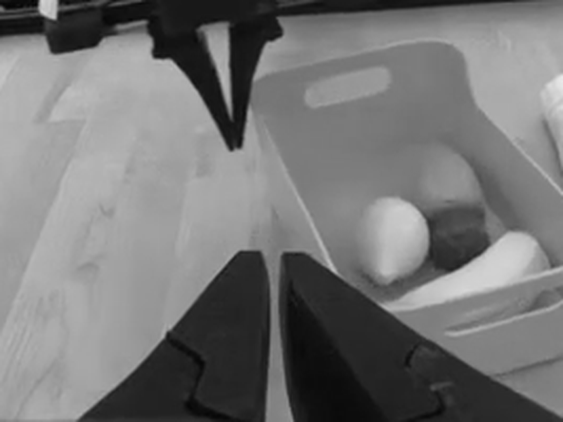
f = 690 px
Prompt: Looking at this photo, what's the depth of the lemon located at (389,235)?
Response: 37.3 centimeters.

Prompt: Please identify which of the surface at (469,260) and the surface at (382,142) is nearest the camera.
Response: The surface at (469,260).

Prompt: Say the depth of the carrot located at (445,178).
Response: 39.9 centimeters.

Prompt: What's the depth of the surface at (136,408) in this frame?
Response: 6.0 centimeters.

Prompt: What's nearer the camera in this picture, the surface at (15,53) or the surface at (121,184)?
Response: The surface at (121,184).

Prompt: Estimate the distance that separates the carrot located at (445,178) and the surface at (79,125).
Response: 29.4 centimeters.

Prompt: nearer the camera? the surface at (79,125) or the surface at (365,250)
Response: The surface at (365,250).

